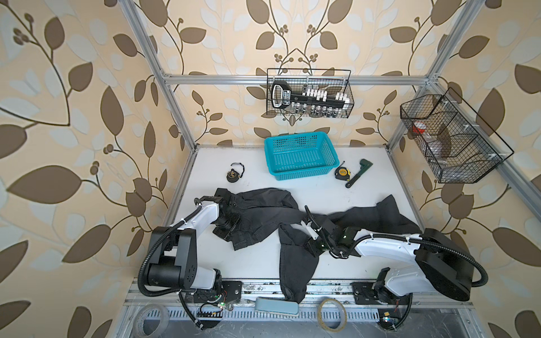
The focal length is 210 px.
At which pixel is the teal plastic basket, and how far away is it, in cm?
(301, 155), 119.2 cm
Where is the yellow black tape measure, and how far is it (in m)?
(342, 173), 1.075 m
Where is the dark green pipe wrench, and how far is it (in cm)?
(365, 164), 112.5 cm
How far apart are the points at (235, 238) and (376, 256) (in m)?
0.521
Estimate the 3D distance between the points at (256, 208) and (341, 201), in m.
0.418
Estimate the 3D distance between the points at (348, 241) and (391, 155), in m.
0.842
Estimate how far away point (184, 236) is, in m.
0.451
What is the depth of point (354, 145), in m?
1.264
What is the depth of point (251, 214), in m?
0.870
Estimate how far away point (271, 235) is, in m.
0.895
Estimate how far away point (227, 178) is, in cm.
105.6
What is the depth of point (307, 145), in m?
1.201
